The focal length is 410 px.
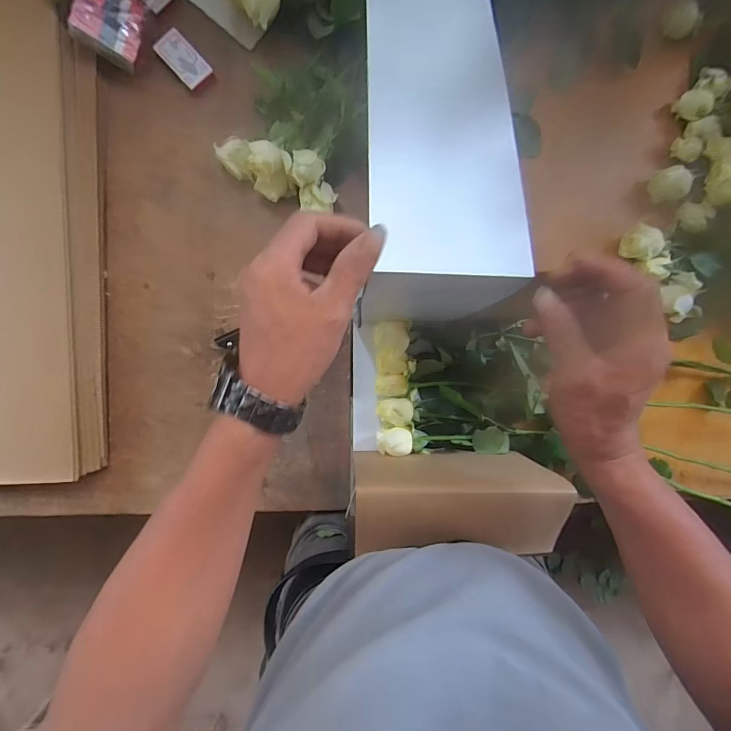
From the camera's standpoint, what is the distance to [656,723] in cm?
50.5

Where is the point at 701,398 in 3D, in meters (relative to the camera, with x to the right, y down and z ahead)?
(0.461, 0.045, 0.562)

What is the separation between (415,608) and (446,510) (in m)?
0.110

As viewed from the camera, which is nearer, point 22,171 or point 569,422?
point 569,422

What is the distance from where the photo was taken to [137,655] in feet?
0.780

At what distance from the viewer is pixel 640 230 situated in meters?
0.528

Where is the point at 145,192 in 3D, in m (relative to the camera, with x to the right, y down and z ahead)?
(-0.281, -0.222, 0.524)

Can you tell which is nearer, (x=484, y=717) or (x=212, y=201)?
(x=484, y=717)

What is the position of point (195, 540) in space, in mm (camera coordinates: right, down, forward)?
(-107, 110, 258)

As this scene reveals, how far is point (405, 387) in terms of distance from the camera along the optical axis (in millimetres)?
505

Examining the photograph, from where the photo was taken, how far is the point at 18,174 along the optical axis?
0.533 meters

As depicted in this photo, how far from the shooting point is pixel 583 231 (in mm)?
581

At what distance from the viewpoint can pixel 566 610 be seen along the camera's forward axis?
1.179 ft

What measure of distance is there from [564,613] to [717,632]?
10.4cm

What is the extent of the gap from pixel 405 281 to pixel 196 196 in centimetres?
30.2

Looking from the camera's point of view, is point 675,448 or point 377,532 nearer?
point 377,532

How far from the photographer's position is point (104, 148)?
0.518 metres

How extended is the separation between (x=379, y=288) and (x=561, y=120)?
0.365 metres

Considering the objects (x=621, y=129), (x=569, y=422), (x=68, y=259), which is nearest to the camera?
(x=569, y=422)

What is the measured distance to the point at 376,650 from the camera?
26.5 centimetres

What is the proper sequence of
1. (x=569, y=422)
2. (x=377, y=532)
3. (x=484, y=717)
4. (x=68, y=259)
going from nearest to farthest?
(x=484, y=717) → (x=569, y=422) → (x=377, y=532) → (x=68, y=259)

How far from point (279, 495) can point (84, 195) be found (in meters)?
0.455

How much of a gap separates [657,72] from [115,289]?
764mm
